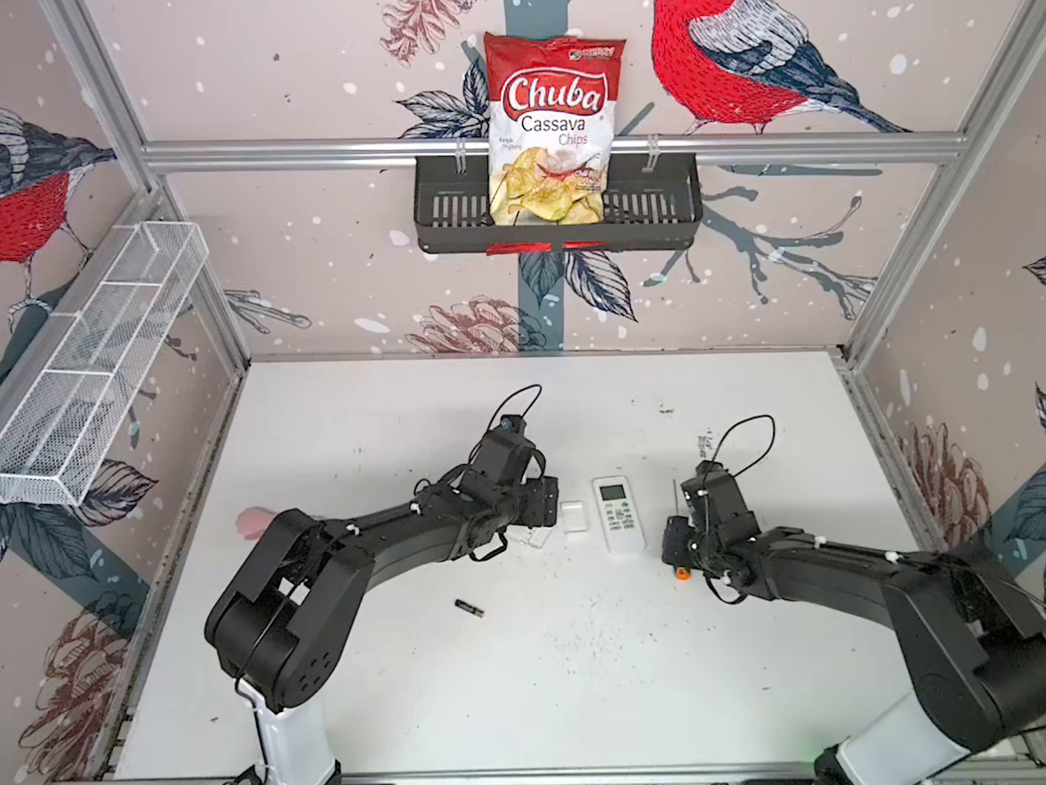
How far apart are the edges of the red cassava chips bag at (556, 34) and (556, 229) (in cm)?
24.3
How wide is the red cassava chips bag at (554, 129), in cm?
17.2
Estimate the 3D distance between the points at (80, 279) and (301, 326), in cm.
42.7
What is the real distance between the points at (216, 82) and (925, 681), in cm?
106.1
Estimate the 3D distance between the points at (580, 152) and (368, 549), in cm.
61.0
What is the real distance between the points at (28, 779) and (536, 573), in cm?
65.5
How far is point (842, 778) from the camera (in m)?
0.654
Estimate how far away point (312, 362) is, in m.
1.263
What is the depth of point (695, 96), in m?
0.930
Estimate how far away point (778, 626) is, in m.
0.899
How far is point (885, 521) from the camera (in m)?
1.026
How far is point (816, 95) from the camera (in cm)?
91.9
